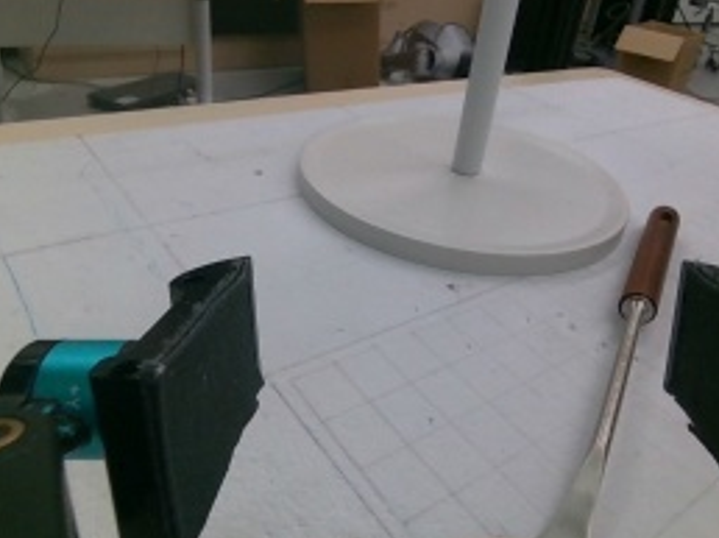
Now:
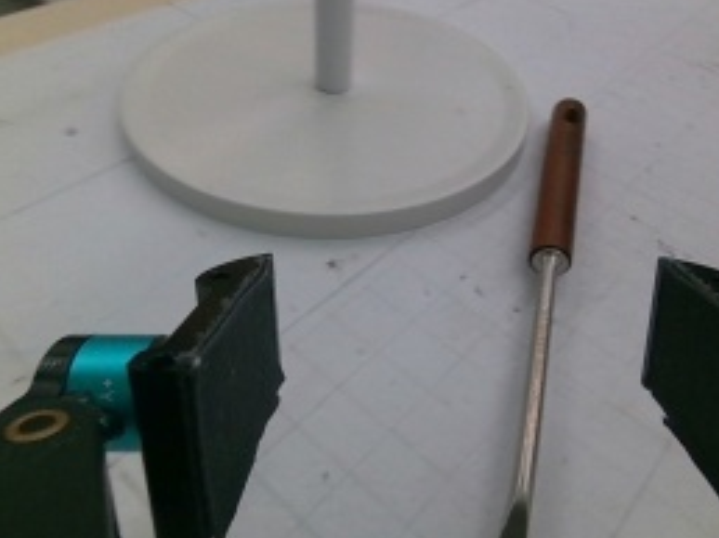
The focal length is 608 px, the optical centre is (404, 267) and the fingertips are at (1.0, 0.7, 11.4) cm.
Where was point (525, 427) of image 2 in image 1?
[603, 420]
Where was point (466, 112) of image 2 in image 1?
[574, 204]
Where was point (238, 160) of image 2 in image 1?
[385, 204]
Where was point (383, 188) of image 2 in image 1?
[499, 239]
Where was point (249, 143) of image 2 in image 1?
[395, 195]
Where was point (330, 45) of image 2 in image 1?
[468, 144]
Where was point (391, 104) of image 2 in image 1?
[511, 189]
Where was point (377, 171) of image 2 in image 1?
[496, 228]
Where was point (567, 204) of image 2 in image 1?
[656, 270]
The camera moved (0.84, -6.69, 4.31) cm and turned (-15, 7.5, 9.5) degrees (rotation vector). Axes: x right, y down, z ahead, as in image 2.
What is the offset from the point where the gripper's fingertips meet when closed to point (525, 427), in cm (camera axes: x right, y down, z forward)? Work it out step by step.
Same point in image 1: (603, 420)
Lens distortion: small
Corrected for the turn = (603, 420) rotated by (15, -7.5, -9.5) degrees = (523, 230)
Parallax in y = 230 − 427 = -197 px
Pixels from centre = 230 − 267 = -37 px
Depth = (focal length × move down − pixels from centre × move ahead) ÷ parallax = (608 × (-6.69) − (-37) × 4.31) ÷ (-197) = (-4067.52 − (-159.47)) ÷ (-197) = -3908.05 ÷ (-197) = 19.8 cm
Right of the camera = (x − centre x) × depth ÷ focal length = (525 − 404) × 19.8 ÷ 608 = 3.9 cm
Down from the camera = (y − centre y) × depth ÷ focal length = (427 − 267) × 19.8 ÷ 608 = 5.2 cm
From the fingertips = (right, down, depth) − fingertips = (3.9, 5.2, 19.8) − (1.0, 0.7, 11.4) = (2.9, 4.5, 8.4) cm
If I closed now, would that point be between the fingertips? no
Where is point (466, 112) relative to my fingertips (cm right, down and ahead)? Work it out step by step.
Same point in image 1: (574, 204)
Lens distortion: small
Corrected for the turn = (574, 204) rotated by (15, -7.5, -9.5) degrees = (473, 17)
Parallax in y = 17 − 112 = -95 px
Pixels from centre = 17 − 267 = -250 px
Depth = (focal length × move down − pixels from centre × move ahead) ÷ parallax = (608 × (-6.69) − (-250) × 4.31) ÷ (-95) = (-4067.52 − (-1077.5)) ÷ (-95) = -2990.02 ÷ (-95) = 31.5 cm
Right of the camera = (x − centre x) × depth ÷ focal length = (466 − 404) × 31.5 ÷ 608 = 3.2 cm
Down from the camera = (y − centre y) × depth ÷ focal length = (112 − 267) × 31.5 ÷ 608 = -8.0 cm
From the fingertips = (right, down, depth) − fingertips = (3.2, -8.0, 31.5) − (1.0, 0.7, 11.4) = (2.2, -8.7, 20.1) cm
If I closed now, would that point be between the fingertips? no
